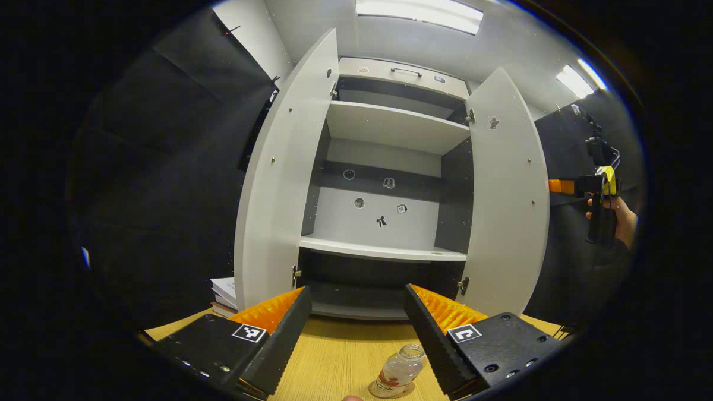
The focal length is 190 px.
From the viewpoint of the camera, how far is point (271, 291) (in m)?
0.250

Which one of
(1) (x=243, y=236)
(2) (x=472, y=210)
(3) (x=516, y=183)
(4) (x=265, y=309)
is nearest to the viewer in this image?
(4) (x=265, y=309)

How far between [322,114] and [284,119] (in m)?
0.248

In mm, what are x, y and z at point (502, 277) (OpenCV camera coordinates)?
(311, 183, 282)

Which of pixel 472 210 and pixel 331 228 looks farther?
pixel 331 228

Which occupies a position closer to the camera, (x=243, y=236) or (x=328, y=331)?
(x=243, y=236)

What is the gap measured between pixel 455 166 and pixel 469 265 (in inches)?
15.79

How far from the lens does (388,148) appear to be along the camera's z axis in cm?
74.7

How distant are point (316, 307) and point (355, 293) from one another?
0.180 m

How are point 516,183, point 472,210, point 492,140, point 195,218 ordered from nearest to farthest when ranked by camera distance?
point 516,183
point 492,140
point 472,210
point 195,218

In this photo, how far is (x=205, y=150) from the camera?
599 mm

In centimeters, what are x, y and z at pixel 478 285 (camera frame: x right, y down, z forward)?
(30.1, 23.6, 35.3)

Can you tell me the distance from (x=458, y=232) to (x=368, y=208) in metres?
0.346

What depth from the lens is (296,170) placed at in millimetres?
340

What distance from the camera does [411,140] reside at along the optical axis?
0.670 metres

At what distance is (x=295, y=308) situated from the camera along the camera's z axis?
0.102 metres

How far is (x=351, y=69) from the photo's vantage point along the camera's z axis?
20.76 inches

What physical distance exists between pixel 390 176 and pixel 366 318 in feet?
1.879

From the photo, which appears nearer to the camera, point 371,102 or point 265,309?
point 265,309

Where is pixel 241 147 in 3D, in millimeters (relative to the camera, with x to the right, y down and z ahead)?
(-602, -317, 830)

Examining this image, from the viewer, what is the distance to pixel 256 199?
200 millimetres

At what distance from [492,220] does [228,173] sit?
1046mm

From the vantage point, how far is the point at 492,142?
1.278ft
